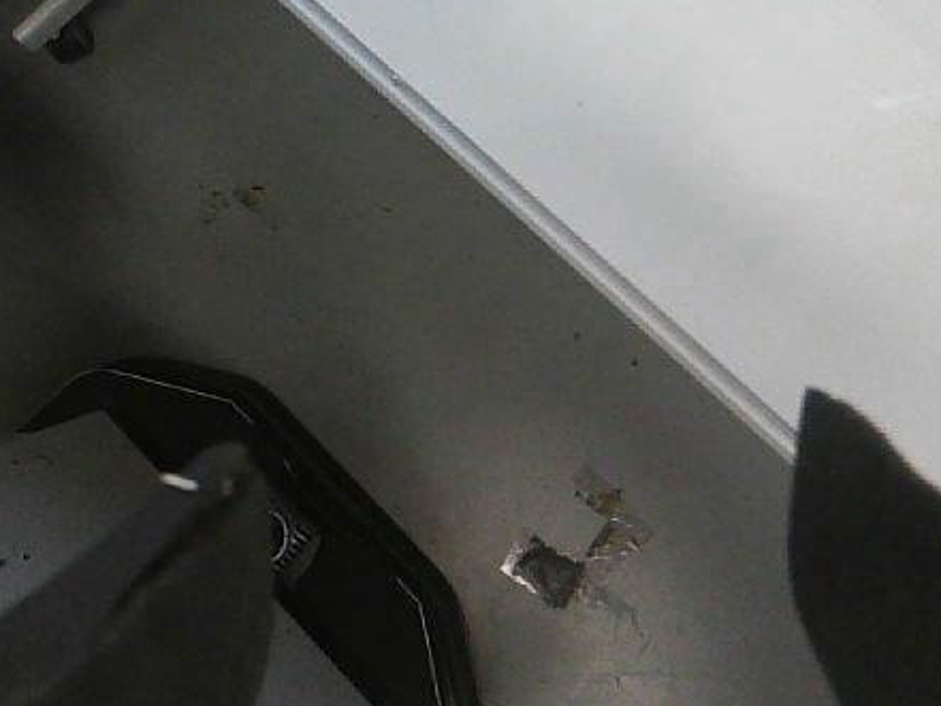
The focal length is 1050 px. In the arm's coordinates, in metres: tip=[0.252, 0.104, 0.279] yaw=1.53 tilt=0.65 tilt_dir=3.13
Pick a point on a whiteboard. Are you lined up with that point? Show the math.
Whiteboard: at (814, 33)
Where the gripper would land if lowered straight down: (564, 538)
Gap right in the image ≈ 0.087 m
Gap up in the image ≈ 0.155 m
Image right, in the arm's axes = (cos(yaw), sin(yaw)) = (cos(1.53), sin(1.53)) = (0.041, 0.999)
Image up, in the arm's axes = (-sin(yaw), cos(yaw)) = (-0.999, 0.041)
Move = gap right * image right + gap up * image up = 0.087 * (0.041, 0.999) + 0.155 * (-0.999, 0.041) = (-0.151, 0.093) m
Target = tip + move = (0.252, 0.104) + (-0.151, 0.093) = (0.101, 0.197) m
Length of the move = sqrt((-0.151)^2 + 0.093^2) = 0.177 m
Lined up (within 0.02 m)? 0.177 >= 0.02, so no
